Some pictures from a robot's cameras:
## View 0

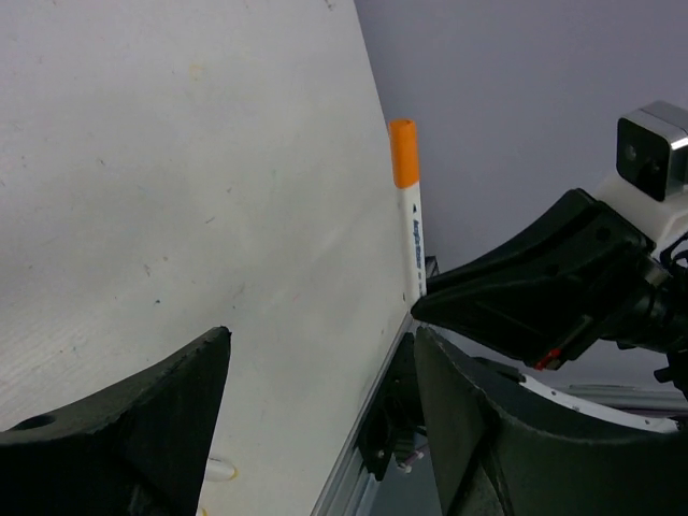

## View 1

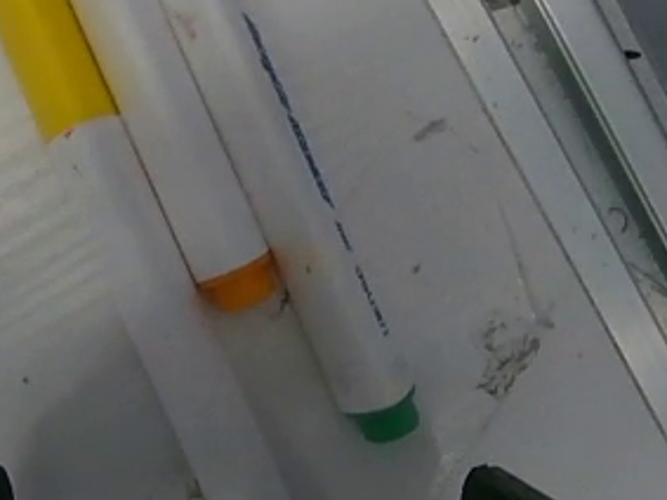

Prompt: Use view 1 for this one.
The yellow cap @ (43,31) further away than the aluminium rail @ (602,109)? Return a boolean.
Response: false

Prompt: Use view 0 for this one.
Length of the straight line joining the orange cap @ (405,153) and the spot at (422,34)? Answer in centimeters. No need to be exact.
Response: roughly 49 cm

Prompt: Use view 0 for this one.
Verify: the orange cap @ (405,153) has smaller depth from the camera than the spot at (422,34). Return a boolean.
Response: true

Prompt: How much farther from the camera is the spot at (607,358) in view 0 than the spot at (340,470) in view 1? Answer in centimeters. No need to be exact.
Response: 54 cm

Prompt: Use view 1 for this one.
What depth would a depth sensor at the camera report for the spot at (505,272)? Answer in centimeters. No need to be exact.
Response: roughly 17 cm

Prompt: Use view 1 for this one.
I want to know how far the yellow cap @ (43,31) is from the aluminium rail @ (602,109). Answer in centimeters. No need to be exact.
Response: roughly 10 cm

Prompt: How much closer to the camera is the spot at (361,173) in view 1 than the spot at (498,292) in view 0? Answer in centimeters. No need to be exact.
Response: 8 cm

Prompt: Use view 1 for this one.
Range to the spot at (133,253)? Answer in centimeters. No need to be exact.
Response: roughly 15 cm

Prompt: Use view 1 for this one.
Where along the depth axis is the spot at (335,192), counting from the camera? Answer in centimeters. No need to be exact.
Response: roughly 16 cm

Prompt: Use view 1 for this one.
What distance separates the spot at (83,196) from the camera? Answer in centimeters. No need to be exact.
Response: roughly 15 cm

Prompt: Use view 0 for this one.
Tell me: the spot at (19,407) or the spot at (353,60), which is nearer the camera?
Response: the spot at (19,407)

